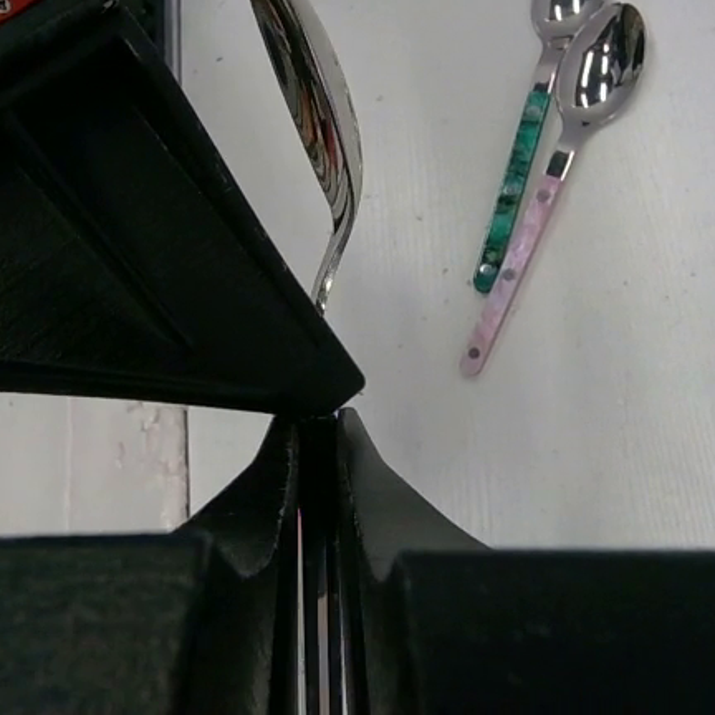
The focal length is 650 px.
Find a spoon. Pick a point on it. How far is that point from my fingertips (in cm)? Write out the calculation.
Where the fingertips would meet: at (324, 406), depth ≈ 14.9 cm
Spoon: at (603, 65), depth ≈ 33.7 cm
Ahead = object depth − fingertip depth = 33.7 − 14.9 = 18.8 cm
Right of the fingertips ≈ 14.3 cm
Down from the fingertips ≈ -15.5 cm
Distance = √(ahead² + right² + down²) = √(18.8² + 14.3² + (-15.5)²) = 28.3 cm
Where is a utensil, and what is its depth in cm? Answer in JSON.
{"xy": [297, 43], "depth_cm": 13.0}
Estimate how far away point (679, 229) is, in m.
0.330
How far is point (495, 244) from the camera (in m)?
0.357
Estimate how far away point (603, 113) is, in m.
0.345
